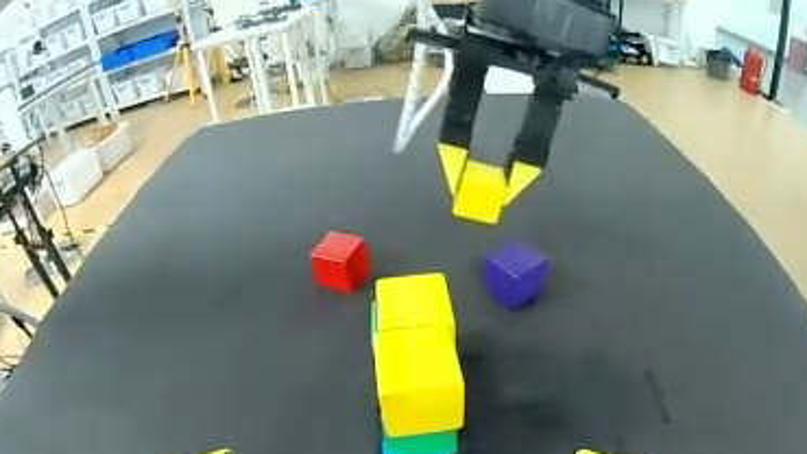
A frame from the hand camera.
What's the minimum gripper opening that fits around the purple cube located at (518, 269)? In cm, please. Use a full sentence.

In reality, the purple cube located at (518, 269) is 4.4cm wide.

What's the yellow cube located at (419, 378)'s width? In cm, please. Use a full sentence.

The width of the yellow cube located at (419, 378) is 2.9cm.

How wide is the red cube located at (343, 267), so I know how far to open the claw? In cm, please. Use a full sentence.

From the image, the width of the red cube located at (343, 267) is estimated at 4.1cm.

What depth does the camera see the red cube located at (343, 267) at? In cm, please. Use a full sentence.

The photo places the red cube located at (343, 267) at a depth of 31.5cm.

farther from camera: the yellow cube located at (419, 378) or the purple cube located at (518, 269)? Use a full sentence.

Seen from the camera, of the yellow cube located at (419, 378) and the purple cube located at (518, 269) the further one is the purple cube.

